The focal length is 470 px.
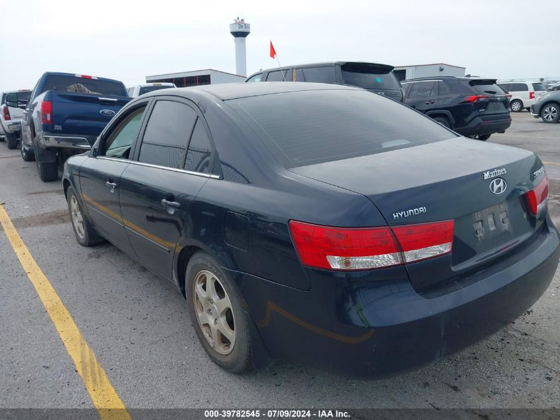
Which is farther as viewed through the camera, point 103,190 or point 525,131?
point 525,131

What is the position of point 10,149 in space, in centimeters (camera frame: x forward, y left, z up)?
(1545, 891, 200)

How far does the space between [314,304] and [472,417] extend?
104 cm

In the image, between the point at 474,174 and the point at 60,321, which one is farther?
the point at 60,321

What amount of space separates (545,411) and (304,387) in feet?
4.01

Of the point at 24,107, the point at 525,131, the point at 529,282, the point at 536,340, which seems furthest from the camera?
the point at 525,131

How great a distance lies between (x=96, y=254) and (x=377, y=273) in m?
3.75

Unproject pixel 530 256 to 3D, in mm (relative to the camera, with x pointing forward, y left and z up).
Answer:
(2448, -1315, -244)

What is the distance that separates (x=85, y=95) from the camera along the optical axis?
836 cm

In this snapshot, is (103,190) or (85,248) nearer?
(103,190)

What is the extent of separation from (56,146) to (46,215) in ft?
6.78

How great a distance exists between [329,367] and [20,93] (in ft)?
55.1

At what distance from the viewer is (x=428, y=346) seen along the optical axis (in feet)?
6.72

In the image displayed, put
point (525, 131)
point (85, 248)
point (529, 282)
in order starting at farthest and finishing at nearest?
point (525, 131) → point (85, 248) → point (529, 282)

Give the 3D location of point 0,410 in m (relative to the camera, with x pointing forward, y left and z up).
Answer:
(2.52, 1.51, -1.08)

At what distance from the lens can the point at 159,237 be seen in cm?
314

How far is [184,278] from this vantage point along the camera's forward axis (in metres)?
3.09

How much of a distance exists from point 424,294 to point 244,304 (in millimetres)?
893

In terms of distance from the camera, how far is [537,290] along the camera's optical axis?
2517mm

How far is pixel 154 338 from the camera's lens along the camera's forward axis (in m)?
3.22

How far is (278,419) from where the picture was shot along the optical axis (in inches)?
94.0

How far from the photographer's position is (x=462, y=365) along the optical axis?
8.92ft

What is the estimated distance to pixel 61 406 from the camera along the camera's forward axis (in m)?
2.55
